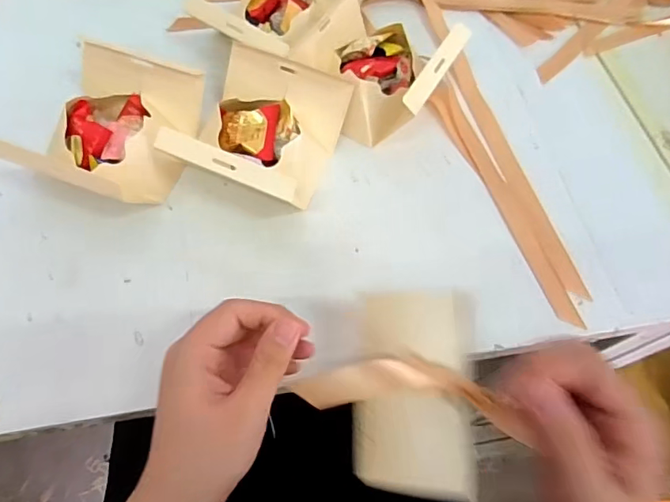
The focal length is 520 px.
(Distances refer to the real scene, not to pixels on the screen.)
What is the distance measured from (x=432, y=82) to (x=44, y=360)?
1.340ft

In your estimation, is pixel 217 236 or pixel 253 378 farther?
pixel 217 236

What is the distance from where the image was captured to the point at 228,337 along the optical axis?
0.324 metres

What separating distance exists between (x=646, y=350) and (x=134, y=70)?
0.579 m

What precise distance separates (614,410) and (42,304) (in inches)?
16.44

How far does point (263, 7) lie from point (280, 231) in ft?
0.848

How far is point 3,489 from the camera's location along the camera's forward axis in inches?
38.28

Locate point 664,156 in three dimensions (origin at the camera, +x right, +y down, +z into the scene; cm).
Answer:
(33.4, -9.7, 55.6)

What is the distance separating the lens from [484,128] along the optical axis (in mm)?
551

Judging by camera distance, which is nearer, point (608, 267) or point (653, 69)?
point (608, 267)

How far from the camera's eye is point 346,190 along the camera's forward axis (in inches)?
19.58

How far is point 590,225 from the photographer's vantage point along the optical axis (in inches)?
19.95

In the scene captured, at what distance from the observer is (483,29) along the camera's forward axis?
24.58 inches

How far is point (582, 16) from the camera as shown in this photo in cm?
64.5

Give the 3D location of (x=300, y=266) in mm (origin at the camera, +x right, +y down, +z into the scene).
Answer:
(-31, 13, 453)

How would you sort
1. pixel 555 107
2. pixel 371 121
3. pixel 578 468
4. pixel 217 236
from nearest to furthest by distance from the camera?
pixel 578 468
pixel 217 236
pixel 371 121
pixel 555 107

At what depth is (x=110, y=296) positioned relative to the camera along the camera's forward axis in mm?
427

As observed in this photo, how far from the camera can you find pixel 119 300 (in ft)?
1.401

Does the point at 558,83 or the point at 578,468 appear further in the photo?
the point at 558,83

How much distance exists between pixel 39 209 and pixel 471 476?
0.419 meters

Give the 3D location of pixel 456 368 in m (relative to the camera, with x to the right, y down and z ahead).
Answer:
(0.077, 0.075, 0.337)

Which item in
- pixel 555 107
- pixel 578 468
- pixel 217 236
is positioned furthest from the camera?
pixel 555 107

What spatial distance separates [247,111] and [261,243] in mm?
126
